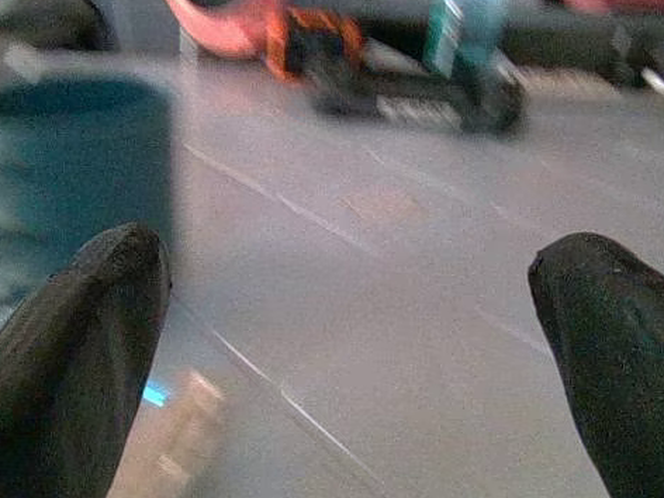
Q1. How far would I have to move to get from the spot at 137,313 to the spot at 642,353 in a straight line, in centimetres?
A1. 6.9 cm.

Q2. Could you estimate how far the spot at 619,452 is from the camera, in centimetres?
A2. 7.8 cm.

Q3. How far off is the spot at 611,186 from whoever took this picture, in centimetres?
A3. 41.9 cm.

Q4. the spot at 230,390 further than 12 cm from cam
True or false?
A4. True.

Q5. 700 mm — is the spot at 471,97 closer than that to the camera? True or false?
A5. True.

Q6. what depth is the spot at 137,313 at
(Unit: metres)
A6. 0.084 m.

